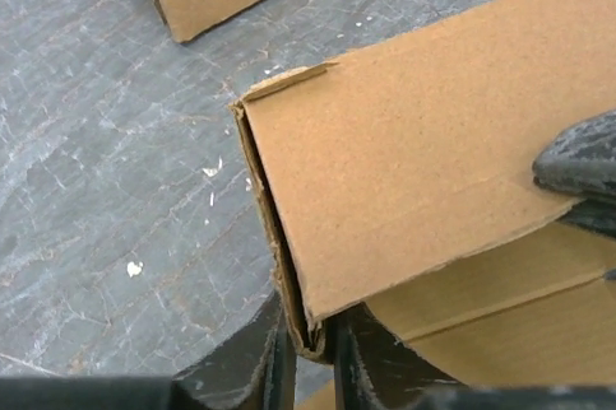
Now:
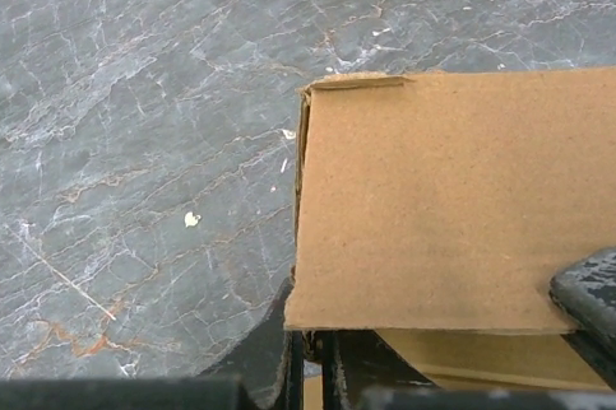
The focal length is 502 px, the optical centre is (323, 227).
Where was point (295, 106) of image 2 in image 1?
[210, 144]
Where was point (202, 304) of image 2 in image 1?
[162, 342]
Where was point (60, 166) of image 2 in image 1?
out of view
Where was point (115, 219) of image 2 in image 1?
[56, 289]
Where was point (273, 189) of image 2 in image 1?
[207, 221]
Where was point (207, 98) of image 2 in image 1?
[125, 160]
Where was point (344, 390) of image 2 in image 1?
on the gripper
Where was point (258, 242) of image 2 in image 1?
[203, 271]
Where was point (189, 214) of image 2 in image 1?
[131, 265]
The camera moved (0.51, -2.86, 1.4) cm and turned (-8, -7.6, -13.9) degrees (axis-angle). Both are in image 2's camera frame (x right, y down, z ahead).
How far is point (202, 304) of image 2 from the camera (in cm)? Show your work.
In image 1: (162, 342)
Lens distortion: small
Corrected for the turn = (162, 342) rotated by (8, 7.6, 13.9) degrees = (221, 236)
Disparity in y = 236 - 304 = -68 px
Pixels from centre = 236 - 227 = 9 px
Depth = (focal length · move down - pixels from centre · move ahead) / disparity = (502 · (-2.86) - 9 · 1.4) / (-68) = (-1435.72 - 12.6) / (-68) = -1448.32 / (-68) = 21.3 cm
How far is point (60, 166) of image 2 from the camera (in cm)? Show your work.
In image 1: out of view, so can't triangulate
Depth by eye ≈ 26.6 cm
